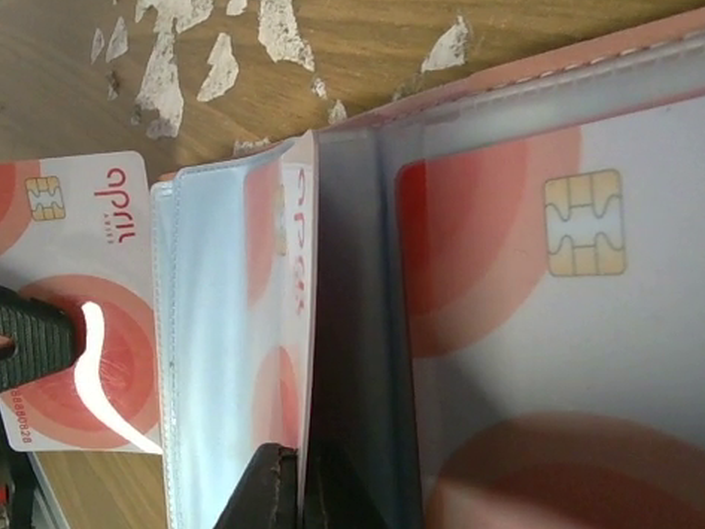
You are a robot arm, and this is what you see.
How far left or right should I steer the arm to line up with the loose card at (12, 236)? left 2.9 inches
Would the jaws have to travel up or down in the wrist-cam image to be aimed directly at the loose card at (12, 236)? up
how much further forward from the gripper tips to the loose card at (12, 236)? 2.7 inches
